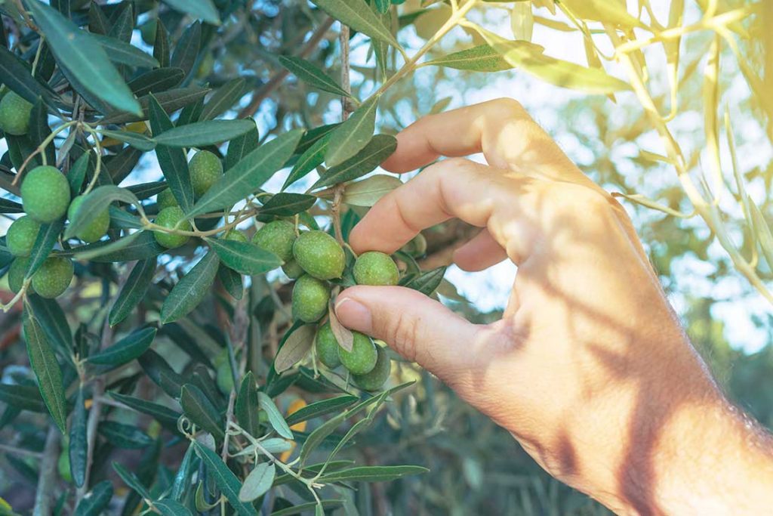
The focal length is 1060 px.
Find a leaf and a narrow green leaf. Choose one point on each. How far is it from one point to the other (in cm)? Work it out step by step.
Leaf: pixel (552, 66), depth ~ 37.4 cm
Narrow green leaf: pixel (170, 159), depth ~ 40.3 cm
Difference in the image plane ~ 14.4 cm
Depth difference = 40.3 - 37.4 = 2.9 cm
Total distance = sqrt(difference in the image plane**2 + depth difference**2) = sqrt(14.4**2 + 2.9**2) = 14.7 cm
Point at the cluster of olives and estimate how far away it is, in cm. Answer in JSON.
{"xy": [169, 205], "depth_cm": 43.6}
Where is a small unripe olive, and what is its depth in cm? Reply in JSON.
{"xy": [44, 194], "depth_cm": 37.1}
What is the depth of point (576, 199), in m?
0.448
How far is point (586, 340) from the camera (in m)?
0.438
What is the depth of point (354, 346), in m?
0.445
